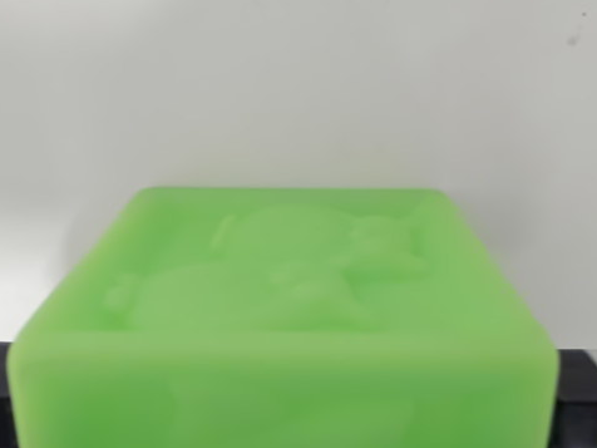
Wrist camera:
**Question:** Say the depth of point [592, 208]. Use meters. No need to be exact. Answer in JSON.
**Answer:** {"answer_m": 0.11}

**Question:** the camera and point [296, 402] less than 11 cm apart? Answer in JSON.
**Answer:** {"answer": true}

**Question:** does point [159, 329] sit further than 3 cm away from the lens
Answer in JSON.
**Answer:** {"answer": true}

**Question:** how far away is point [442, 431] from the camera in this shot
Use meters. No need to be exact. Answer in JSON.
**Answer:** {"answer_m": 0.07}

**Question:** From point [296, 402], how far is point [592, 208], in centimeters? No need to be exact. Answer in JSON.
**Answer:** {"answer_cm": 7}

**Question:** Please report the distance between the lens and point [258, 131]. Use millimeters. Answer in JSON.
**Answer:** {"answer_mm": 106}

